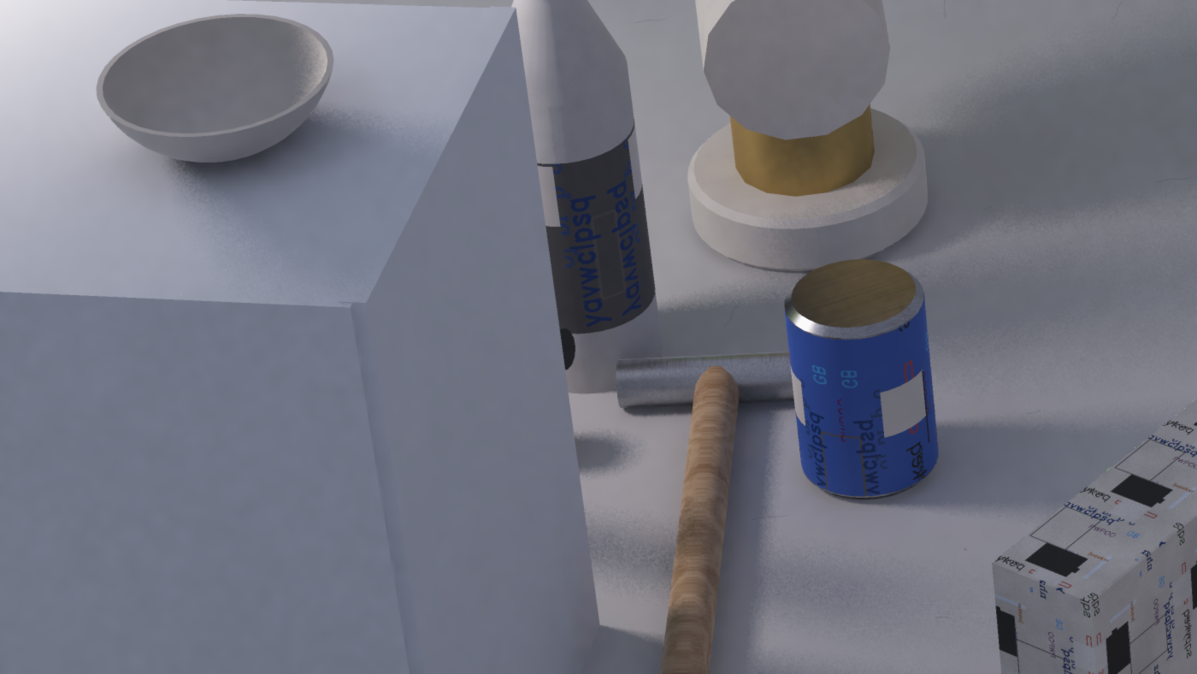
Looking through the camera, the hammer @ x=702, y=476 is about 2.8m away.
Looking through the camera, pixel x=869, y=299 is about 2.8m away.
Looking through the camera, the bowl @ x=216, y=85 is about 2.5m away.
